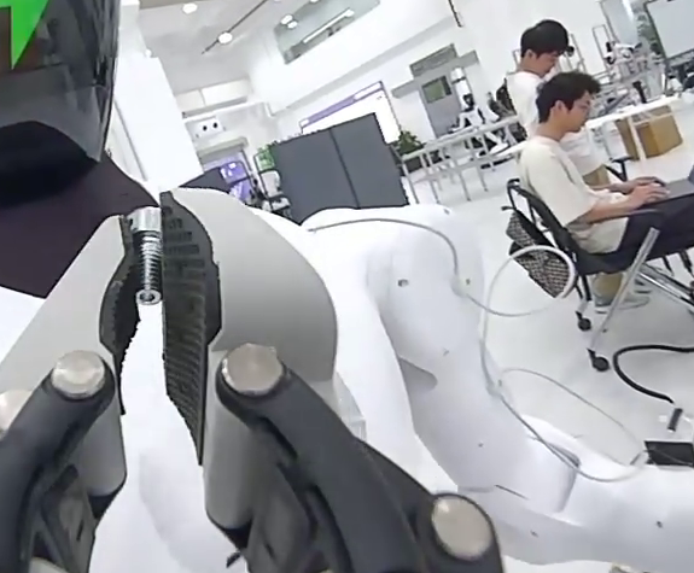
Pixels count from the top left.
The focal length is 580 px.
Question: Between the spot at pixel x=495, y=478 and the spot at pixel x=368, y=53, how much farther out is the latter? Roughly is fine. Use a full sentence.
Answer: Relative to the spot at pixel x=495, y=478, the spot at pixel x=368, y=53 is further back by 6.0 metres.

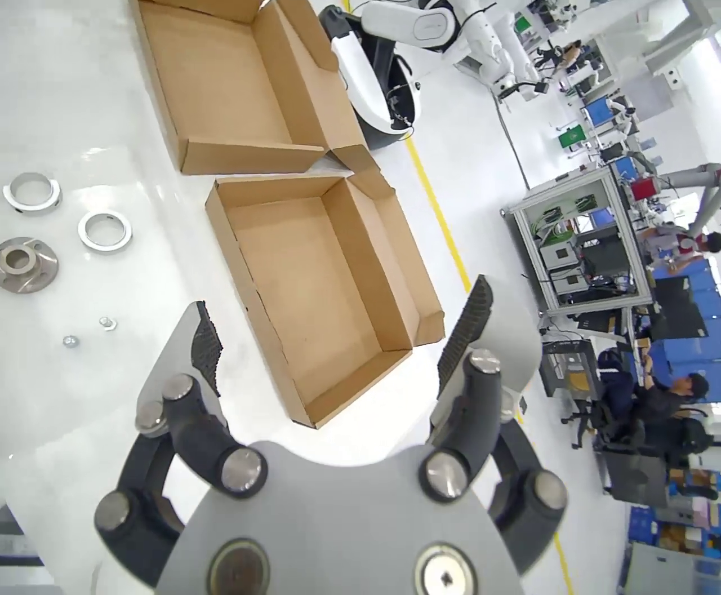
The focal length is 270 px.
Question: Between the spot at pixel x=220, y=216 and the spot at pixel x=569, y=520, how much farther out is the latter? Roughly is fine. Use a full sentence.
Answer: Relative to the spot at pixel x=220, y=216, the spot at pixel x=569, y=520 is further back by 2.1 metres.

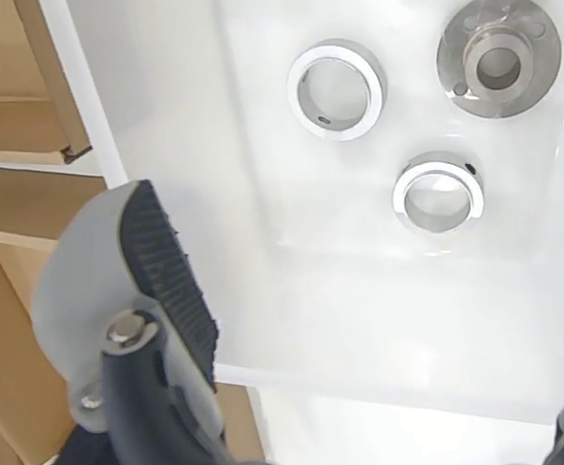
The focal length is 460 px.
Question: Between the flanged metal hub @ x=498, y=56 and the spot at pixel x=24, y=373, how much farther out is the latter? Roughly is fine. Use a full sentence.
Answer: Relative to the flanged metal hub @ x=498, y=56, the spot at pixel x=24, y=373 is further back by 0.3 metres.

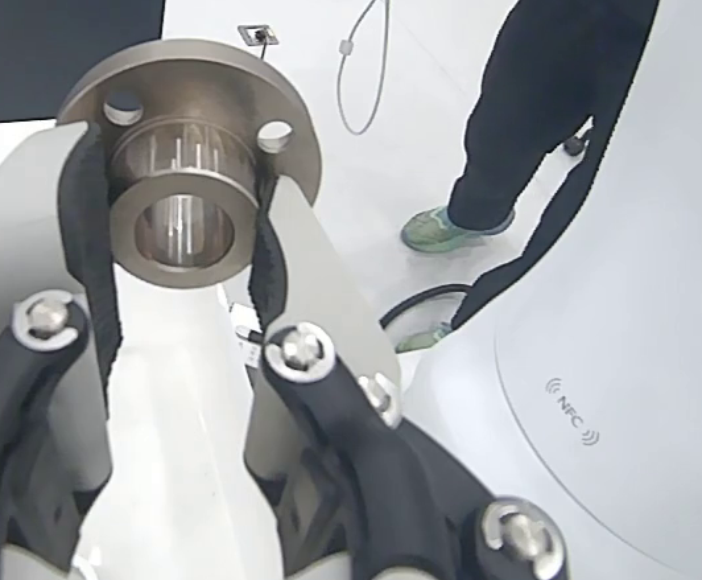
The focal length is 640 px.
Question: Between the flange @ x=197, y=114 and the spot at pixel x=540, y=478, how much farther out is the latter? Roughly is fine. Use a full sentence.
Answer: Relative to the flange @ x=197, y=114, the spot at pixel x=540, y=478 is further back by 0.3 metres.

